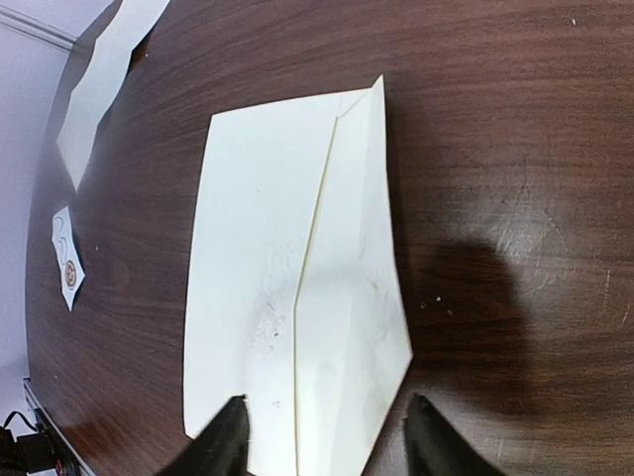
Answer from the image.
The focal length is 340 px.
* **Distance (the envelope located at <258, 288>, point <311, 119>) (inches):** 4
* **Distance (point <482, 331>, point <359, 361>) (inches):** 2
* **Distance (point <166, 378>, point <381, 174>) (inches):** 8
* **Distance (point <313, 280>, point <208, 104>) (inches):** 6
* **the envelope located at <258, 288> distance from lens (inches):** 7
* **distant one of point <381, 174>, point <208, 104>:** point <208, 104>
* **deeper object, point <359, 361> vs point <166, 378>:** point <166, 378>
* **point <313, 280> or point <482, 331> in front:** point <482, 331>
